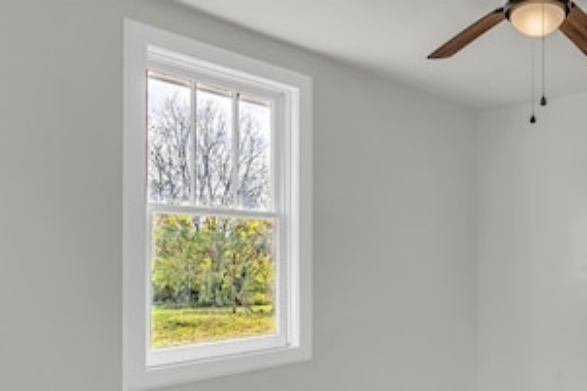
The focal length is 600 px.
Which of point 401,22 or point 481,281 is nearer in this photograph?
point 401,22

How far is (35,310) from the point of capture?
253 cm

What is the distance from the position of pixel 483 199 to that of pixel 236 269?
2.33 meters

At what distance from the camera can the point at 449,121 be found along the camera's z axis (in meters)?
4.55

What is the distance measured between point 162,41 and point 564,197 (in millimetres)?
2914

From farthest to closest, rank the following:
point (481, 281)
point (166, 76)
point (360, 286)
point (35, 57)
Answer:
point (481, 281) → point (360, 286) → point (166, 76) → point (35, 57)

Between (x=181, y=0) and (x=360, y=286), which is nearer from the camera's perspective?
(x=181, y=0)

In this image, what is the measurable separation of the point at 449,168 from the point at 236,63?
1992 millimetres

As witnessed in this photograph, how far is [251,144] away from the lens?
3.45 metres

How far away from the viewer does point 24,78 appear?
102 inches

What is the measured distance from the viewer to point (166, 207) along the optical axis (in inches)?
118

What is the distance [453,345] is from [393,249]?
3.42ft

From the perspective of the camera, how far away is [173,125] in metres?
3.14

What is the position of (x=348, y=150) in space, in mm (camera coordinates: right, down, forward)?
(365, -274, 3809)

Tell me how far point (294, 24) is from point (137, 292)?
1.53 m

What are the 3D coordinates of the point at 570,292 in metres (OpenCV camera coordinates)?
(2.02, 0.70, 4.07)

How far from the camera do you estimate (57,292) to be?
8.53 feet

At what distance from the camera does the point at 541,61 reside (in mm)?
3499

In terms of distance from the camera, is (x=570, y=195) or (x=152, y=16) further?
(x=570, y=195)

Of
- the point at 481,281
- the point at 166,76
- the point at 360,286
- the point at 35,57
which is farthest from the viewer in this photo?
the point at 481,281

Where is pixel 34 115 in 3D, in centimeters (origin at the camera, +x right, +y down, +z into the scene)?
(-99, -30, 261)

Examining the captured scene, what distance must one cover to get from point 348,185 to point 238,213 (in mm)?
835

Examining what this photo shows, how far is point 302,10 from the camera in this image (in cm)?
302
